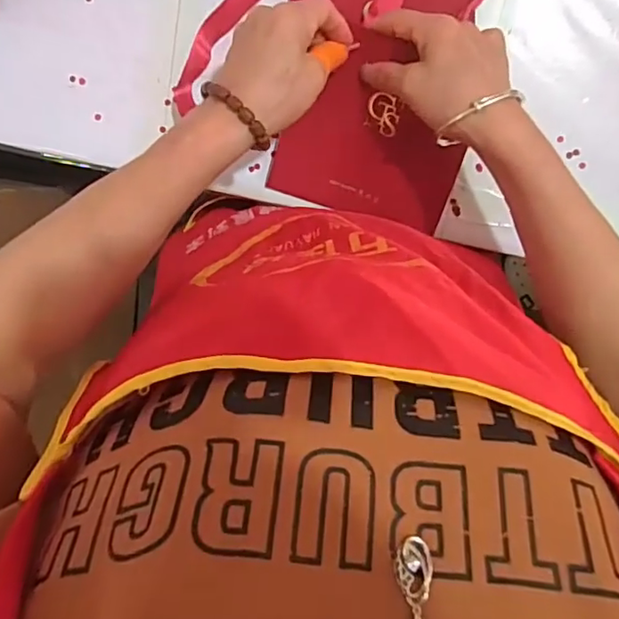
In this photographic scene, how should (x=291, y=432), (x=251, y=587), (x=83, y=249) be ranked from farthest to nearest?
(x=83, y=249) > (x=291, y=432) > (x=251, y=587)

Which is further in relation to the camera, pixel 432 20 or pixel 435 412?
pixel 432 20

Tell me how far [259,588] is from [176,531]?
26 mm

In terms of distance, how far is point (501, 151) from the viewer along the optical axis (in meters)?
0.307

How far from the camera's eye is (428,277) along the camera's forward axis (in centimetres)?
29.3

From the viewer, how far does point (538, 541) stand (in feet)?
0.541

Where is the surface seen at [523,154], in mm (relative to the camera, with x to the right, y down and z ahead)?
(123, -90, 304)

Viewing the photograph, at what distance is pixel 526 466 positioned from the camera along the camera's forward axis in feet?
0.574

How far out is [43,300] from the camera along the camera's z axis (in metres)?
0.298

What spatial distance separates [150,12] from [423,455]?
1.297 feet

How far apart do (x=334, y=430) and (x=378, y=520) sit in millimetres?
28

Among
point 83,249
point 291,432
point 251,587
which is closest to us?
point 251,587

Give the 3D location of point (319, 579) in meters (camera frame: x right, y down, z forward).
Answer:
(0.003, 0.070, 0.160)

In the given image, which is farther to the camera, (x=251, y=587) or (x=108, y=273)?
(x=108, y=273)

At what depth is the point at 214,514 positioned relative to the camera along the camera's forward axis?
16.2cm

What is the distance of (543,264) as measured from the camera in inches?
12.59

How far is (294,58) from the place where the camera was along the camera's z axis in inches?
12.18

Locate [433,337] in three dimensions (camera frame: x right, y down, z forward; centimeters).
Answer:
(4.8, 0.9, 21.7)

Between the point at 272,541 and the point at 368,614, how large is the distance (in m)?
0.031

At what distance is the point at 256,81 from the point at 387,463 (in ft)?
0.760

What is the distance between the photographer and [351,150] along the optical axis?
41.5 cm

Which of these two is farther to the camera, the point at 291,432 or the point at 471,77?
the point at 471,77

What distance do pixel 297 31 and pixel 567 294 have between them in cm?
21.9
